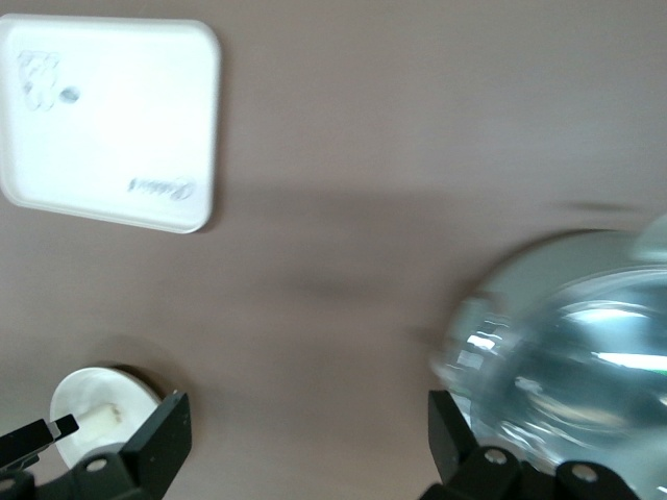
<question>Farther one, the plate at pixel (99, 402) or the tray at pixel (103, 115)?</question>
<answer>plate</answer>
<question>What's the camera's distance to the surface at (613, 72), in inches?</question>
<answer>12.8</answer>
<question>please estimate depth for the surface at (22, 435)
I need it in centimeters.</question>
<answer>42.5</answer>
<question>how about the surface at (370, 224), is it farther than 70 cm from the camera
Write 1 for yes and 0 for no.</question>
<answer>0</answer>
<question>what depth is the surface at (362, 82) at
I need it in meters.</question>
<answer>0.381</answer>
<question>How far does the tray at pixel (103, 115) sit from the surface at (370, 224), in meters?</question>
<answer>0.335</answer>
